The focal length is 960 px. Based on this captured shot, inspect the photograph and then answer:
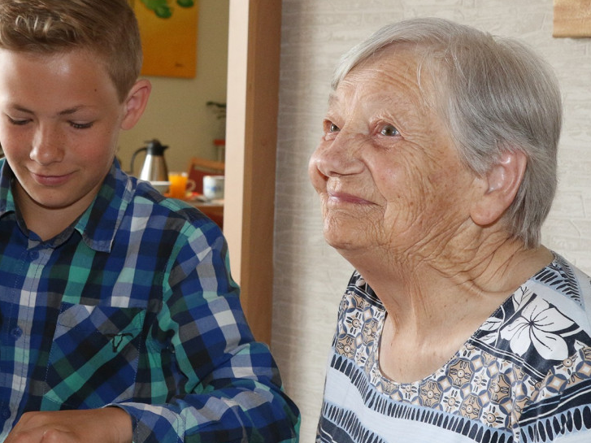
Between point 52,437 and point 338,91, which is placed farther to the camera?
point 338,91

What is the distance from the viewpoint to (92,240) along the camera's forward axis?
1.45 meters

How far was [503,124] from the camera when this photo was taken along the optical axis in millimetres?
1106

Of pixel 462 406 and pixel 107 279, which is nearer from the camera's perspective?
pixel 462 406

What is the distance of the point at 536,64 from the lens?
1.13 meters

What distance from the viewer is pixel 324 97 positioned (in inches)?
93.5

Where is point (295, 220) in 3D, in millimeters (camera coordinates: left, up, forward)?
(0, 2, 2444)

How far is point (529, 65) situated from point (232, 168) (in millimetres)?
1379

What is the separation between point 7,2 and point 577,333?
94 centimetres

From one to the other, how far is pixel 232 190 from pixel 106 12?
1.02 meters

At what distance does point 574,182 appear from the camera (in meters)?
1.99

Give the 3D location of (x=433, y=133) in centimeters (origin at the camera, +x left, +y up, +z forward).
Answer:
(-16, 10, 111)

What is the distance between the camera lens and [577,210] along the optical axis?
1988mm

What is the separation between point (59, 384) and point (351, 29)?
1245 millimetres

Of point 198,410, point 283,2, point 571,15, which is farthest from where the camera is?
point 283,2

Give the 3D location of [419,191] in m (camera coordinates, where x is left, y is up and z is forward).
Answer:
(-0.14, 0.03, 1.12)

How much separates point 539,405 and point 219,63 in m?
5.58

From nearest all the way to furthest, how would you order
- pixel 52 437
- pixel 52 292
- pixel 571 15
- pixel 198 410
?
pixel 52 437 → pixel 198 410 → pixel 52 292 → pixel 571 15

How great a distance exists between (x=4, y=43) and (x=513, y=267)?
0.81 m

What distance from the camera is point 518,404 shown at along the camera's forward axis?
0.99 metres

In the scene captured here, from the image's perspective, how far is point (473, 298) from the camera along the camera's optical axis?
1.12m

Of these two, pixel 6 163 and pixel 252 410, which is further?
pixel 6 163

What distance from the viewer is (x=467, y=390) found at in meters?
1.04
